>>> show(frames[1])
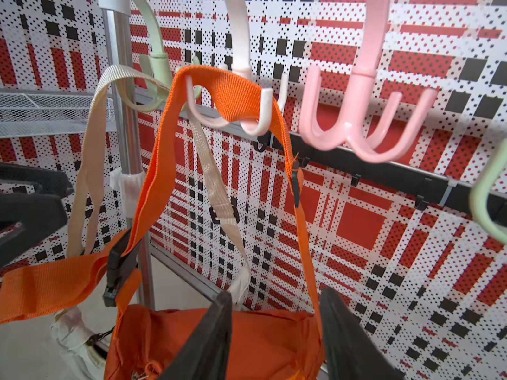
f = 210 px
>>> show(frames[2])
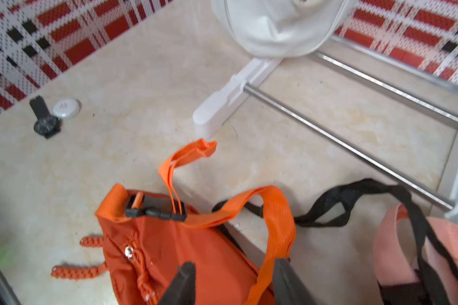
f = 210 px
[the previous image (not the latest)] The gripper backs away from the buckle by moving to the right.
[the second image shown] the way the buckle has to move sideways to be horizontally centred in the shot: left.
